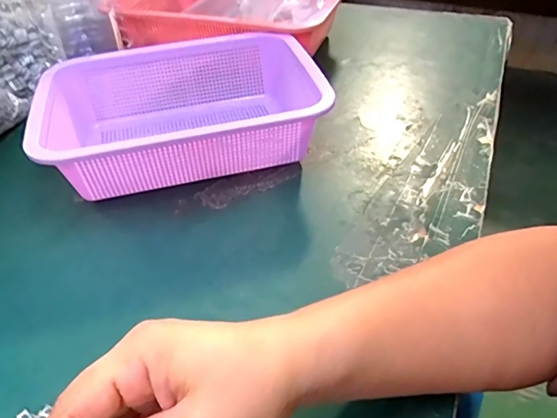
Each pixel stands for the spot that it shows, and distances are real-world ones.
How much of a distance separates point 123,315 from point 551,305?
10.80 inches

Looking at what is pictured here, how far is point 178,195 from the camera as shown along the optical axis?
443 mm

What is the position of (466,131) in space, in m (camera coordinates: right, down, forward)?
(0.197, -0.081, 0.499)

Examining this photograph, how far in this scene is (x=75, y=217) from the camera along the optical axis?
1.389 feet

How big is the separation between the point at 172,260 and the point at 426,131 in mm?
296

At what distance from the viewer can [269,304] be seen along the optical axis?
344mm

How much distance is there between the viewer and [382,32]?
0.699 m

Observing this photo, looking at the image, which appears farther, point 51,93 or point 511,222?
point 511,222

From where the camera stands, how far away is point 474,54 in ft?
2.094

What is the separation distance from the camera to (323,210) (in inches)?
16.50

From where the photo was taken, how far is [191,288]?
1.183 feet

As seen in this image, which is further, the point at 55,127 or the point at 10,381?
the point at 55,127

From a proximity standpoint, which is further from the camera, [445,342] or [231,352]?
[445,342]

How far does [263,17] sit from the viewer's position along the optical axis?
0.565 meters

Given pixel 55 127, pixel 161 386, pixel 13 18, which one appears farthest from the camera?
pixel 13 18

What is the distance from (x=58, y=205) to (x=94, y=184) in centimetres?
4.8

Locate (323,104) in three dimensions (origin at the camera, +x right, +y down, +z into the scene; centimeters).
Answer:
(3.9, -9.0, 41.0)

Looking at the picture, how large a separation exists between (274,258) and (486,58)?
16.69 inches

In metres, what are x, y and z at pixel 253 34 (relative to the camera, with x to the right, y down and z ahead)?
(-0.028, -0.194, 0.529)

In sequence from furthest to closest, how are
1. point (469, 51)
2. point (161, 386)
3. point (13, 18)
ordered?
point (469, 51), point (13, 18), point (161, 386)

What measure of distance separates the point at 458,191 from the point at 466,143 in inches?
2.96

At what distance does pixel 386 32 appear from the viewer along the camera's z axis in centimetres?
69.7

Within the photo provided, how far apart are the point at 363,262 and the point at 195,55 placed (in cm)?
30.7
